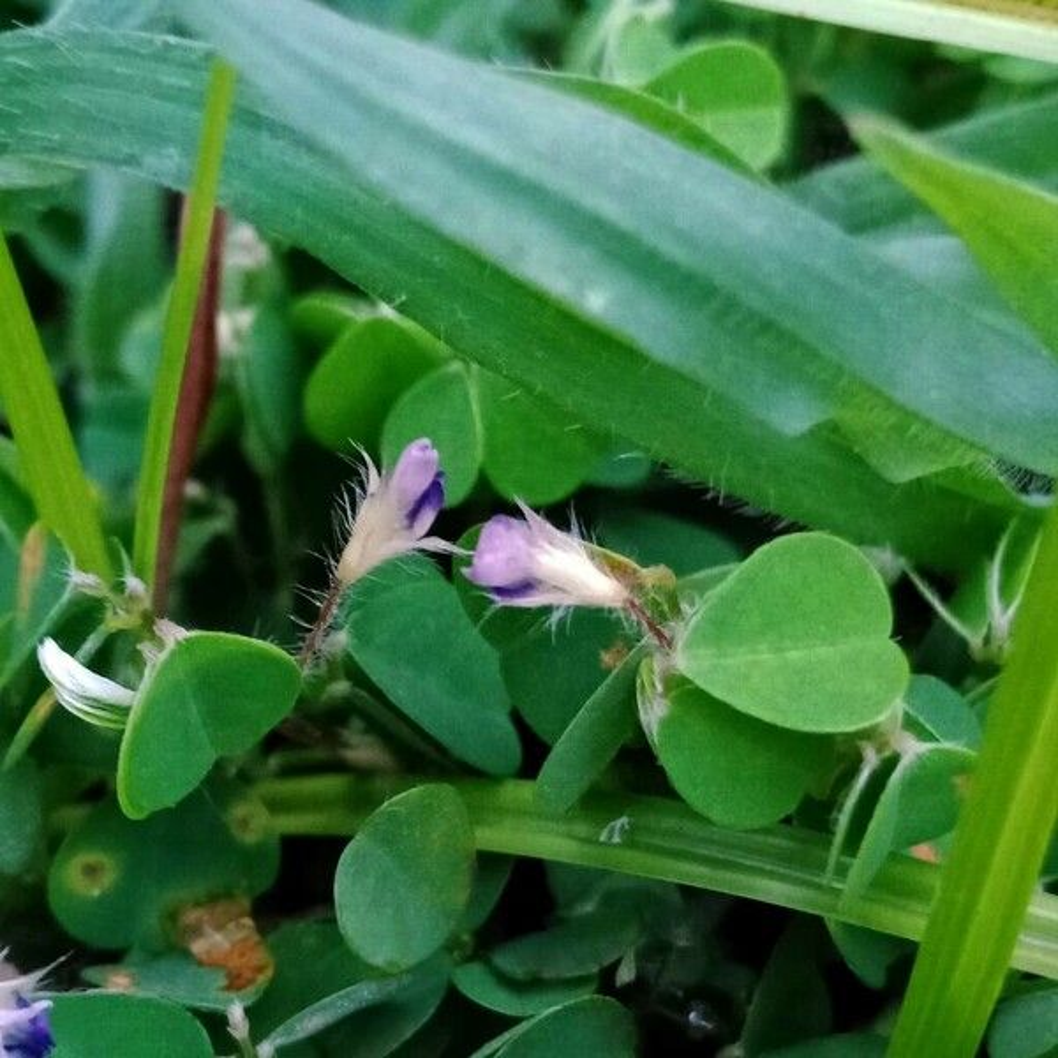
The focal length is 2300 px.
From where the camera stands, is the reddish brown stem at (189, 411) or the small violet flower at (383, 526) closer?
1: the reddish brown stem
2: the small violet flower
2
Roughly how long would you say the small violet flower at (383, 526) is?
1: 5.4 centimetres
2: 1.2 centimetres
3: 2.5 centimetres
2
